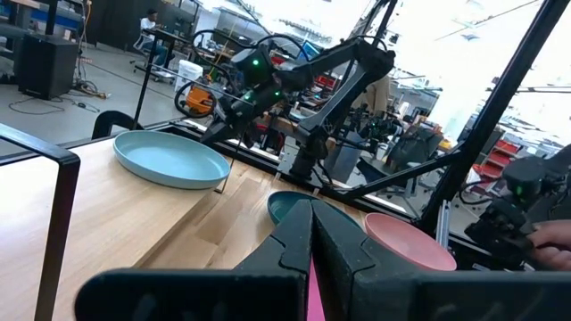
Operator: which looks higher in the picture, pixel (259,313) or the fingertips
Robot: In the picture, the fingertips appear higher than pixel (259,313).
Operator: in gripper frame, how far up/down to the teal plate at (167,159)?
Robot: Go 106mm down.
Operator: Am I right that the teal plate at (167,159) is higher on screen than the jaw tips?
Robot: Yes.
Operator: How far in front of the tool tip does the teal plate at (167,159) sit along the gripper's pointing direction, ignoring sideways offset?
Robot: 366mm from the fingertips.
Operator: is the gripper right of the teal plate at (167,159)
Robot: yes
